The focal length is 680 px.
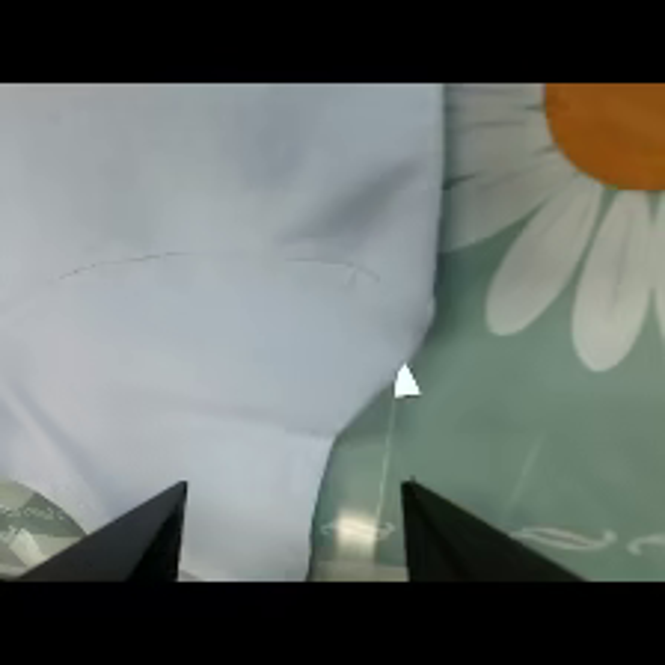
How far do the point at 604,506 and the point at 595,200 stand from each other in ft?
0.332

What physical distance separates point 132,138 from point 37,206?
5.7cm

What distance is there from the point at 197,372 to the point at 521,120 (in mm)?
146

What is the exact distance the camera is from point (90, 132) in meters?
0.200

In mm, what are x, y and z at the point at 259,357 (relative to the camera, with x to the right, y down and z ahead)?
(-10, -4, 229)

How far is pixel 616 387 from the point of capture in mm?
176

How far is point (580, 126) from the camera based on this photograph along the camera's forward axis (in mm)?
137

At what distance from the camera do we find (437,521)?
165 millimetres

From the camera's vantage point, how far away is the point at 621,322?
0.163 m

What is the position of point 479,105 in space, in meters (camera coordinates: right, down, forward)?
(0.040, -0.055, 0.143)

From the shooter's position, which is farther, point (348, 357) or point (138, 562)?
point (348, 357)

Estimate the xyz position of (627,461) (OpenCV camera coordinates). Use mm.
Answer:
(95, 26, 190)

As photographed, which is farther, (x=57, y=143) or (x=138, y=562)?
(x=57, y=143)

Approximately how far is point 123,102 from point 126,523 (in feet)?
0.373

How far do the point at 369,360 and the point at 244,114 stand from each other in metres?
0.080

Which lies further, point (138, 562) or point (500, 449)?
point (500, 449)

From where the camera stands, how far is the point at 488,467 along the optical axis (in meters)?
0.217

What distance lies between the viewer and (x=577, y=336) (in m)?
0.172

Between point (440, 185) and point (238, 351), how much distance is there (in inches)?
3.81

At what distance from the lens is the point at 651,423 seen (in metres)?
0.178

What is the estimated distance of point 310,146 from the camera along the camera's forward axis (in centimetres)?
16.9
